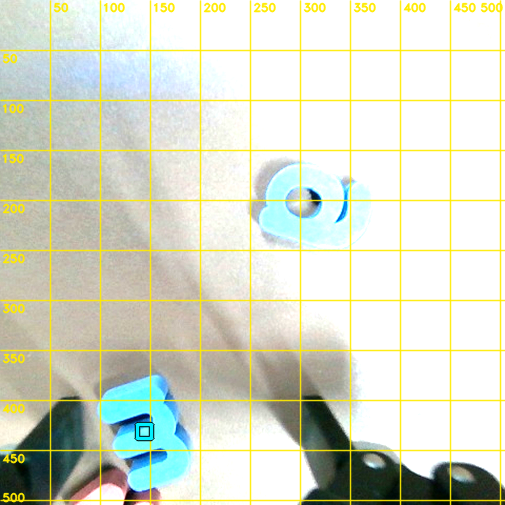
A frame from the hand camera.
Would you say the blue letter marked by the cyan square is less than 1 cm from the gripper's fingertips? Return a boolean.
false
